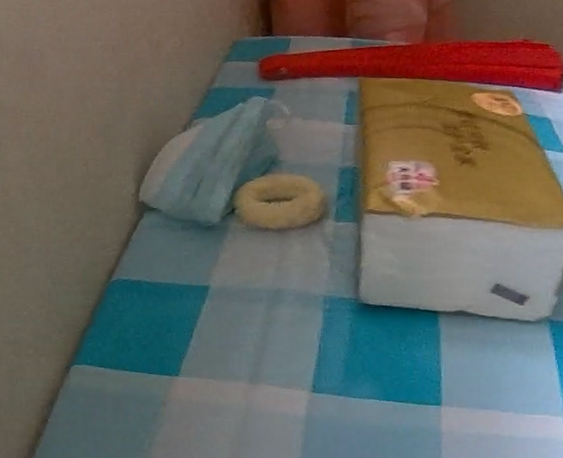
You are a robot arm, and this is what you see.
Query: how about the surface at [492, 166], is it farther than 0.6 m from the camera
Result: no
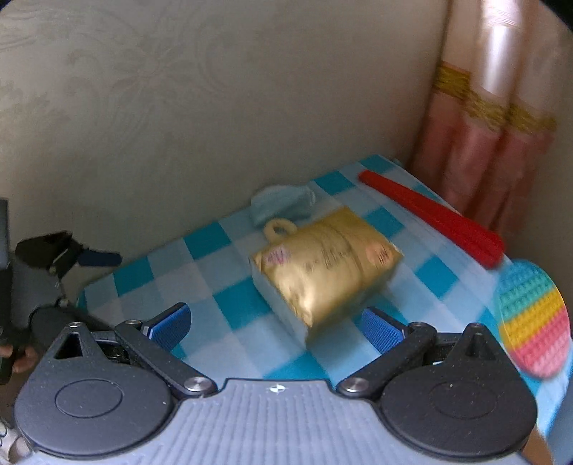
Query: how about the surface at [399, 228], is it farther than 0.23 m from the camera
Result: yes
